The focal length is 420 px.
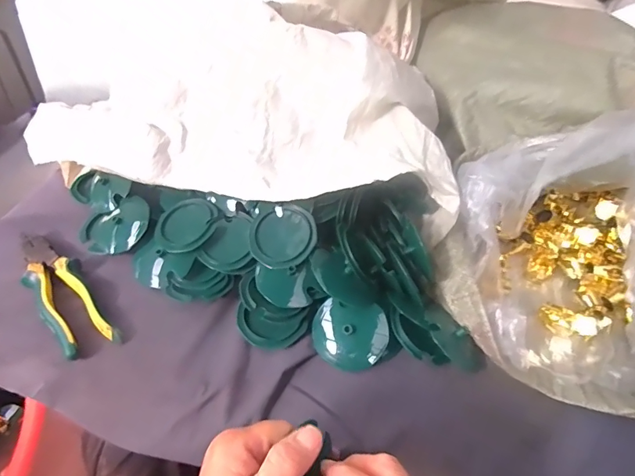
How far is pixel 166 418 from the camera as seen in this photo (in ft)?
1.252

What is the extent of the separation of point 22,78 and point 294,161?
1.532m

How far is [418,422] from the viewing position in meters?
0.386

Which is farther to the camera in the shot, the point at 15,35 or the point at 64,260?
the point at 15,35

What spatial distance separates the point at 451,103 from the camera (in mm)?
628

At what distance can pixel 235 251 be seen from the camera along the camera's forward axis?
483mm

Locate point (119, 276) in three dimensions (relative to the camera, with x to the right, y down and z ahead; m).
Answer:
(-0.232, 0.045, 0.471)

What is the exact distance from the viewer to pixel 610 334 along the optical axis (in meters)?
0.475

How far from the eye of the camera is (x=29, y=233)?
492 millimetres

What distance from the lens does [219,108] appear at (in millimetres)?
481

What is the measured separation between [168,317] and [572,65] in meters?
0.629

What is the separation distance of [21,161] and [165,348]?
1.340 metres

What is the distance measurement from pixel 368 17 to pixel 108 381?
2.102 feet

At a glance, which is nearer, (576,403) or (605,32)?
(576,403)

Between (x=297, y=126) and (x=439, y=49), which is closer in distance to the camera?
(x=297, y=126)

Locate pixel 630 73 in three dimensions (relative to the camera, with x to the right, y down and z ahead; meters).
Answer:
(0.415, -0.220, 0.595)

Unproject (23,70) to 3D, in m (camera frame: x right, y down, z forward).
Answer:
(-1.076, -0.613, 1.440)

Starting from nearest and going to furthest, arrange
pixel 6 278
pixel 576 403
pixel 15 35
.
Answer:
pixel 576 403, pixel 6 278, pixel 15 35

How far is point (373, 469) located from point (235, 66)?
1.496ft

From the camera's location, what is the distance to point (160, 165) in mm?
451

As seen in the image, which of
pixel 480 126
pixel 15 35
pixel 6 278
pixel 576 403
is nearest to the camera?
pixel 576 403

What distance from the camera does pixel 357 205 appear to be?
0.463 meters

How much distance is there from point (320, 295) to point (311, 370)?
78mm
